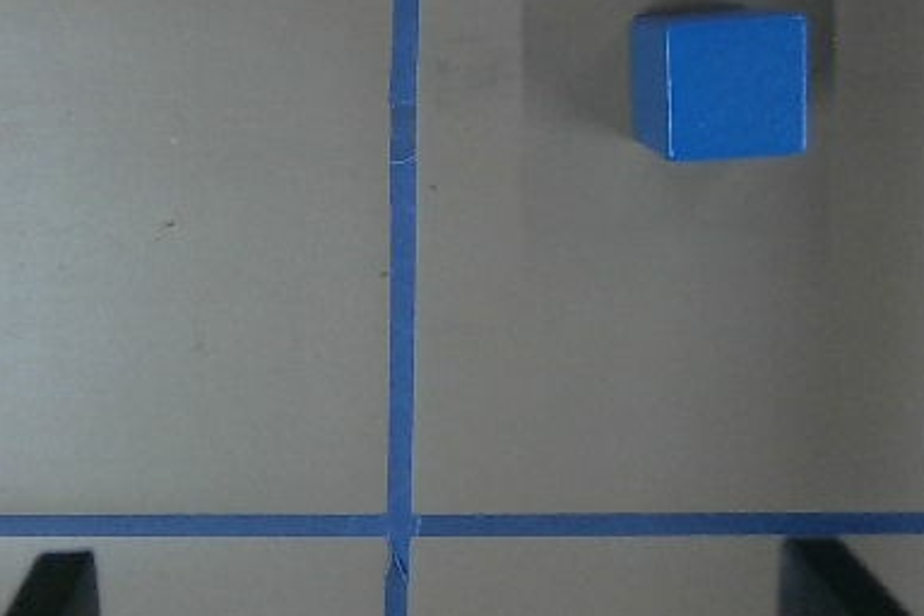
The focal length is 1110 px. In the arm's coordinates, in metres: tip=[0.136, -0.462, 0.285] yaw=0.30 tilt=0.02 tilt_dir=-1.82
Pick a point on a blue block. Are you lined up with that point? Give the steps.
Blue block: pixel (720, 80)
Spot straight below the gripper: (389, 232)
Error right in the picture: about 0.115 m
Error up in the picture: about 0.061 m
Picture right, in the arm's axes = (cos(yaw), sin(yaw)) = (cos(0.30), sin(0.30)) = (0.955, 0.296)
Picture up, in the arm's axes = (-sin(yaw), cos(yaw)) = (-0.296, 0.955)
Move = error right * picture right + error up * picture up = 0.115 * (0.955, 0.296) + 0.061 * (-0.296, 0.955) = (0.092, 0.092) m
Goal = tip + move = (0.136, -0.462) + (0.092, 0.092) = (0.228, -0.370) m
Distance to move = sqrt(0.092^2 + 0.092^2) = 0.130 m
Lined up (within 0.02 m)? 0.130 >= 0.02, so no
